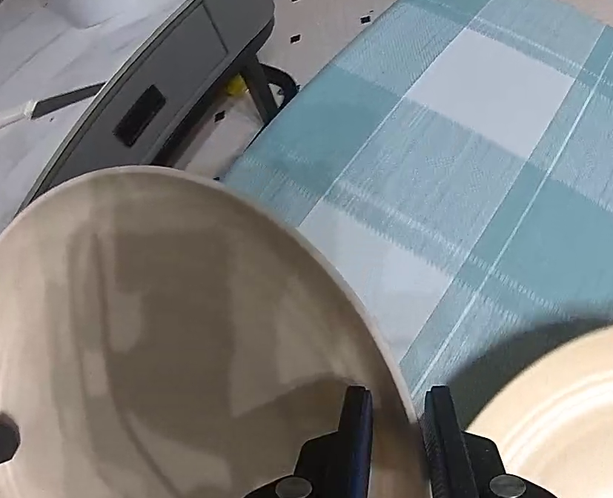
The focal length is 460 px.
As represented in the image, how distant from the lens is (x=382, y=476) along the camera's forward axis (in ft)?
0.375

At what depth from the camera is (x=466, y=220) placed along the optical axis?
204 millimetres

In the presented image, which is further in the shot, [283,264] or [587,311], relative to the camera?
[587,311]

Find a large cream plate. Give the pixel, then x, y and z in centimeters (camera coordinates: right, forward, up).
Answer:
(167,333), at (-4.9, 15.0, -2.8)

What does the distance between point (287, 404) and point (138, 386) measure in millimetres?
58

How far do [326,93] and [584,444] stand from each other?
0.223m

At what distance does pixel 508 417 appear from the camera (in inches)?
5.87

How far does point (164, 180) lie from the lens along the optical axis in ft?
0.464

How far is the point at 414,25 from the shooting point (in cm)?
25.7

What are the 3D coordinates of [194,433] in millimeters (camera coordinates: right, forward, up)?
(-40, 145, -62)

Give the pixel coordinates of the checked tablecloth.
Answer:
(522, 111)

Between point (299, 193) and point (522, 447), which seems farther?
point (299, 193)

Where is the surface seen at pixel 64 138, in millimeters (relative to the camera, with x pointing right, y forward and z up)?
(-259, 422, 118)

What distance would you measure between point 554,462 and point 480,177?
139 millimetres

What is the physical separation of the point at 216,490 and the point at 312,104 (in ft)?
0.649

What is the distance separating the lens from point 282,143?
242 millimetres

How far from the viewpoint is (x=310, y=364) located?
132 millimetres

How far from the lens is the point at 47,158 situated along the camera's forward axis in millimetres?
419

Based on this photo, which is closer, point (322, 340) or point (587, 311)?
point (322, 340)
